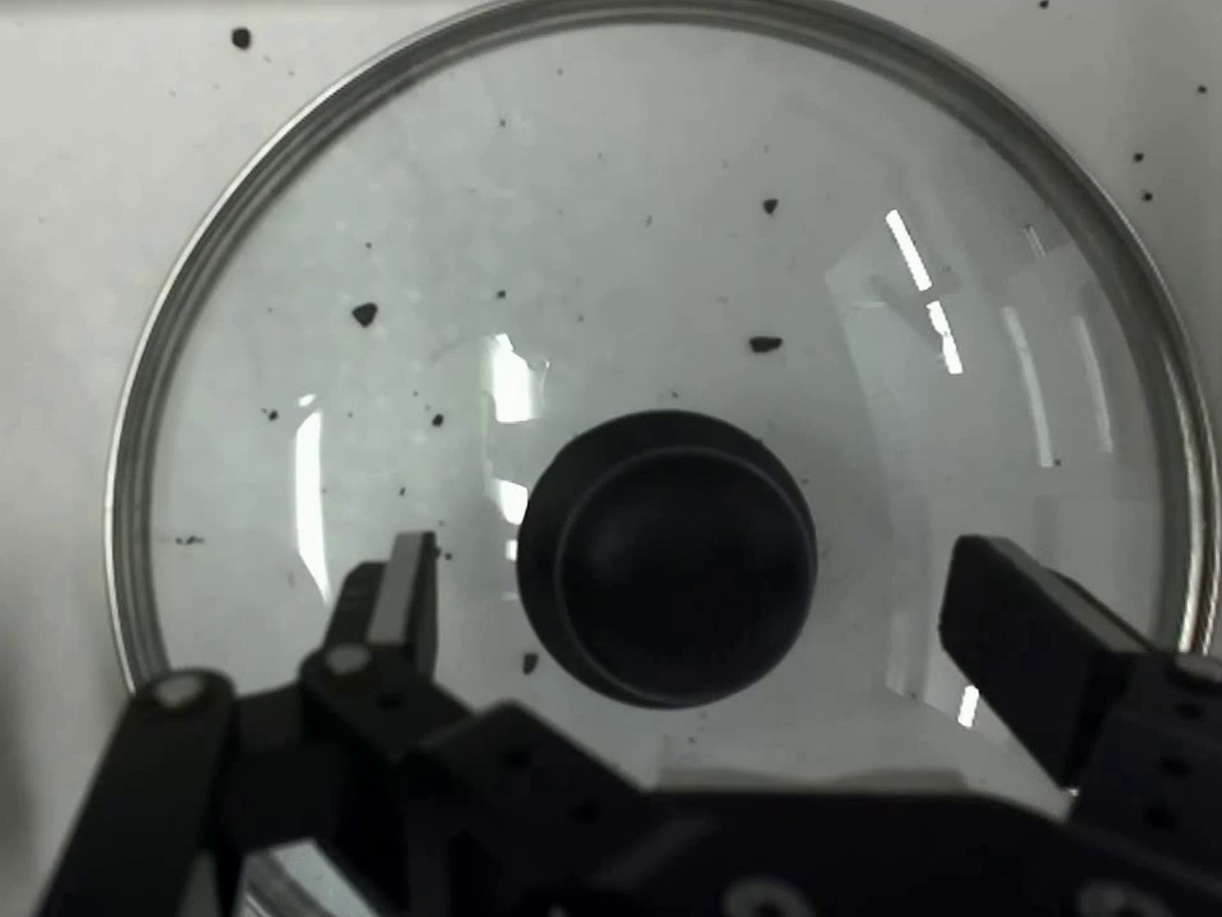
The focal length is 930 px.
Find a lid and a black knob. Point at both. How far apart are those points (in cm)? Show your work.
Lid: at (660, 212), depth ≈ 21.3 cm
Black knob: at (666, 543), depth ≈ 16.5 cm
Offset across the image ≈ 7.2 cm
Depth offset = 21.3 - 16.5 = 4.8 cm
Total distance = √(offset across the image² + depth offset²) = √(7.2² + 4.8²) = 8.7 cm
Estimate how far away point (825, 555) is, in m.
0.22
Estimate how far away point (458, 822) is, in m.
0.09
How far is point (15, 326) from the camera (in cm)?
22.1
